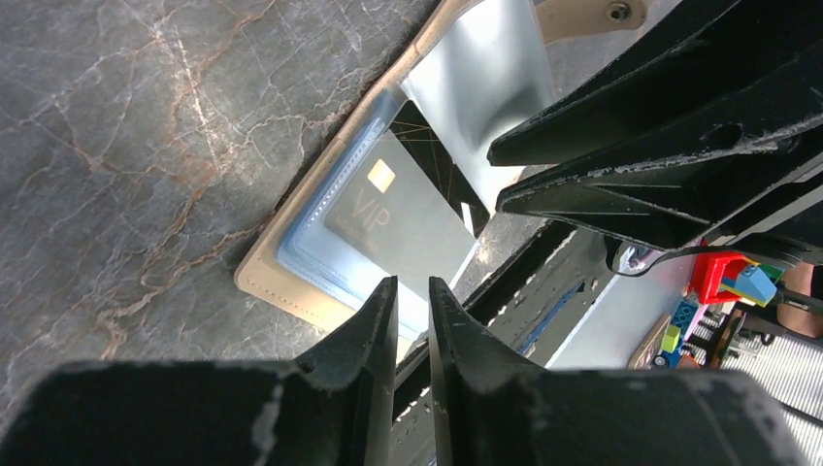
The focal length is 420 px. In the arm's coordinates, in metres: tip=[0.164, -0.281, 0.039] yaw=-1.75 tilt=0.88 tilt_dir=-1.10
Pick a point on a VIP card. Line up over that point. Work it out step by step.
VIP card: pixel (398, 209)
Going straight down, the gripper lands at: (374, 266)
Error right in the picture ≈ 0.013 m
Error up in the picture ≈ 0.021 m
Picture right, in the arm's axes = (cos(yaw), sin(yaw)) = (cos(-1.75), sin(-1.75)) = (-0.178, -0.984)
Picture up, in the arm's axes = (-sin(yaw), cos(yaw)) = (0.984, -0.178)
Move = error right × picture right + error up × picture up = 0.013 × (-0.178, -0.984) + 0.021 × (0.984, -0.178) = (0.018, -0.017) m
Target = tip + move = (0.164, -0.281) + (0.018, -0.017) = (0.182, -0.298) m
Length of the move = √(0.018² + (-0.017)²) = 0.025 m
Lined up before moving (within 0.02 m)? 0.025 ≥ 0.02, so no
